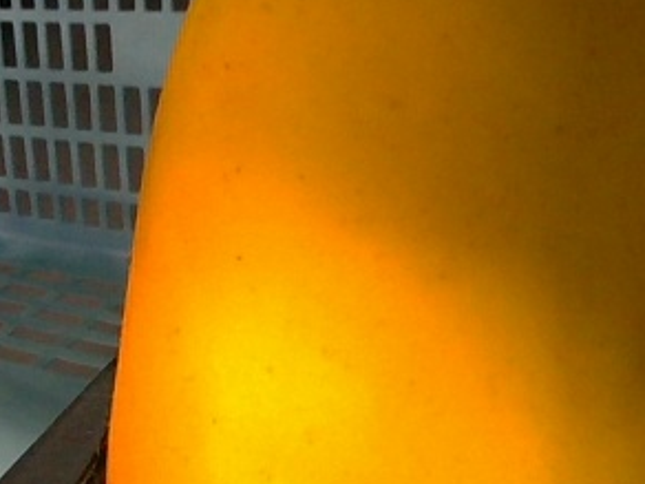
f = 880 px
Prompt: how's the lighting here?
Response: uneven, bright at the lower middle and shadowy on the right

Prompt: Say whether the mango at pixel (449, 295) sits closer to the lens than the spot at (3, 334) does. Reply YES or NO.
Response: YES

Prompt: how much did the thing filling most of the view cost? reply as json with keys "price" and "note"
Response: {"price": null, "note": "can't tell the price from a photo"}

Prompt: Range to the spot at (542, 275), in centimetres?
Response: 6.3 cm

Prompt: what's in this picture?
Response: a very close view of a smooth yellow-orange rounded object with tiny dark specks, with a pale plastic basket with slotted sides behind it on the left.

